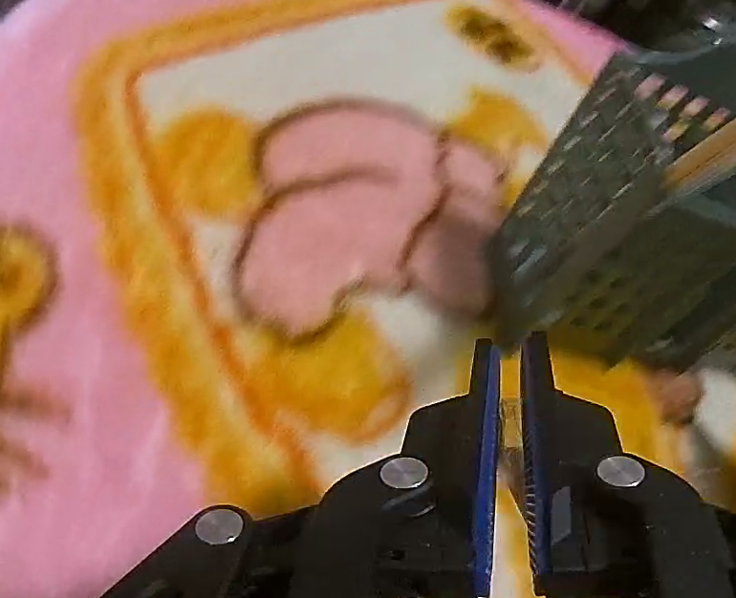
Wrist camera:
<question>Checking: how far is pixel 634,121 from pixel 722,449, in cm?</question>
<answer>18.4 cm</answer>
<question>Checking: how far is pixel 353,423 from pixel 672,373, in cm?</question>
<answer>17.8 cm</answer>
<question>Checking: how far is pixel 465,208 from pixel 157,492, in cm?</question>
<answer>20.8 cm</answer>
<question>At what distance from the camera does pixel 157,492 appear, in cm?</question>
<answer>17.6 cm</answer>
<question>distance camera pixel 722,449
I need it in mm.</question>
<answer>260 mm</answer>
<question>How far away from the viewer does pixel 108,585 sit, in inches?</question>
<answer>6.0 in</answer>
